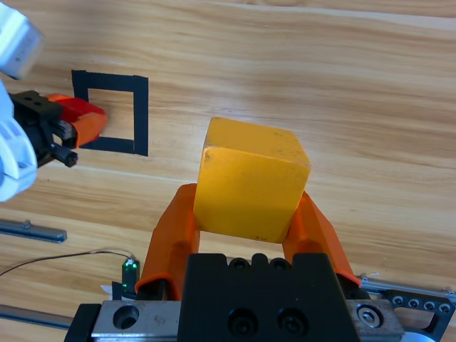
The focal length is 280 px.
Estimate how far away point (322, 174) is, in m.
0.358
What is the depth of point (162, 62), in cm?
33.5
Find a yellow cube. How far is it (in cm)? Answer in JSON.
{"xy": [255, 167], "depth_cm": 10.9}
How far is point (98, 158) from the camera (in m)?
0.391
